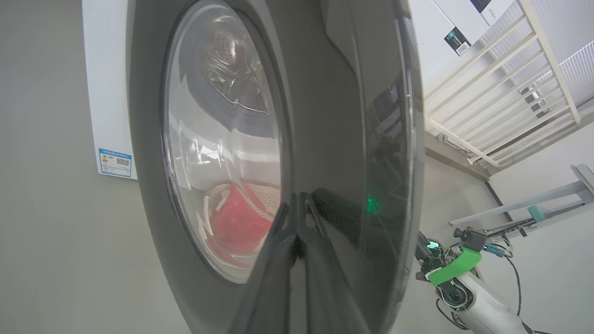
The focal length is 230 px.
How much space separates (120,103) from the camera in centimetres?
39.7

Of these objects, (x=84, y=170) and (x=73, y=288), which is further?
(x=84, y=170)

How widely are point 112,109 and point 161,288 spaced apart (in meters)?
0.437

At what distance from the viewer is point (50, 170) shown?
0.555 m

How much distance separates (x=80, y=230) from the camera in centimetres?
52.3

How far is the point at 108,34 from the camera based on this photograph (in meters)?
0.315

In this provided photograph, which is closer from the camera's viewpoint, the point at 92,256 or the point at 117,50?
the point at 117,50

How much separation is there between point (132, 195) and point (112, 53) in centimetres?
44.0

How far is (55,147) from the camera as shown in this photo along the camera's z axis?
588 millimetres

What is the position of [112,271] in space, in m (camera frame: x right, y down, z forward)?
(-0.433, 0.263, 0.516)

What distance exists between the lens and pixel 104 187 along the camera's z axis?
0.604m

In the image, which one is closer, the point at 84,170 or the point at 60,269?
the point at 60,269

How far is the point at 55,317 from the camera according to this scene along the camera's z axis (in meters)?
0.416

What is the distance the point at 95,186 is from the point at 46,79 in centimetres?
40.5

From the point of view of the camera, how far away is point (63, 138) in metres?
0.605

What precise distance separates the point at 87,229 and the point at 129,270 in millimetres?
145

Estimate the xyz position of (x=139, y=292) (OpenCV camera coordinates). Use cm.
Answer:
(-37.2, 31.3, 52.2)

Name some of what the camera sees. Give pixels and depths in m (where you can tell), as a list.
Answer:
- white railing (501, 93)
- blue sticker (115, 162): 0.513 m
